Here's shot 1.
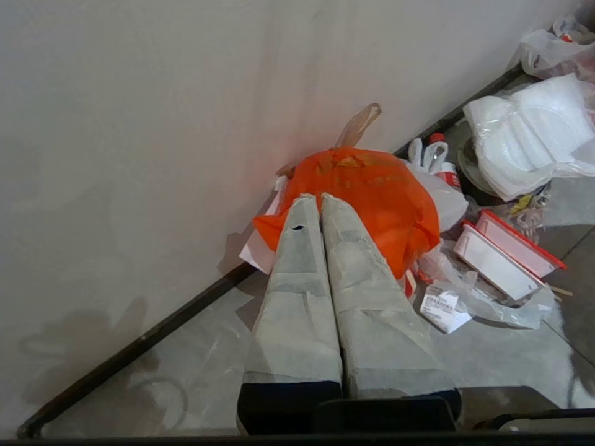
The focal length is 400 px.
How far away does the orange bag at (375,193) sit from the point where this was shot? 52.0 cm
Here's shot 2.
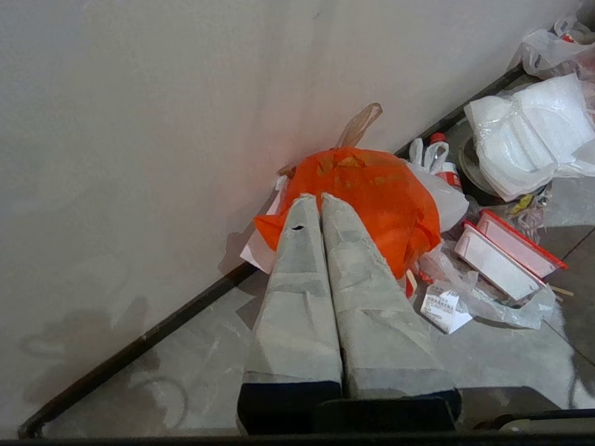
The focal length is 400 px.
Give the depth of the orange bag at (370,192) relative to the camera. 52.0 cm
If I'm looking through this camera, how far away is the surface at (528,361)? 72.0 cm
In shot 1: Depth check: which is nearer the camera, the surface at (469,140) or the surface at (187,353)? the surface at (187,353)
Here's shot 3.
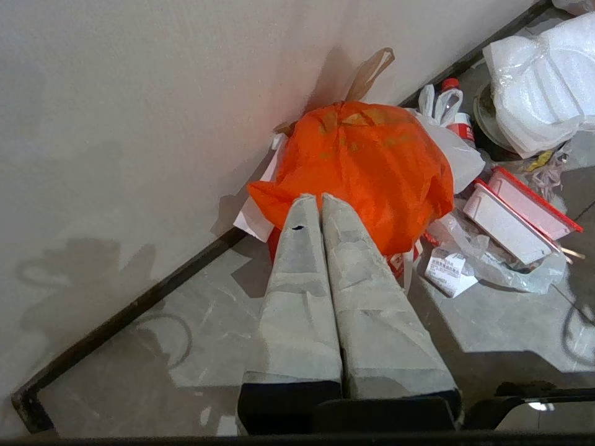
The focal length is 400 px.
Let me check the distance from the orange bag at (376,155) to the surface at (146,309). 48.3 cm
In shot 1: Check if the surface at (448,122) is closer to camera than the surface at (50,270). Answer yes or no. no
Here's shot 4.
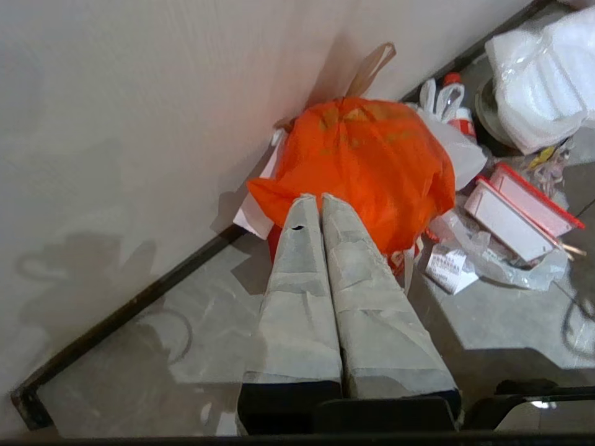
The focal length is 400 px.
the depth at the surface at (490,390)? 66.3 cm
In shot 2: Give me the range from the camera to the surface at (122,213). 43.3 cm
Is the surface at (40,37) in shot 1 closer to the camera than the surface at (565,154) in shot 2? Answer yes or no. yes
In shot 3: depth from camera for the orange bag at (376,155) 46.2 cm
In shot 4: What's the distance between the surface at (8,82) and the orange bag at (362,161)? 32.9 cm
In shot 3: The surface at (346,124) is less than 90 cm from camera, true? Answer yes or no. yes
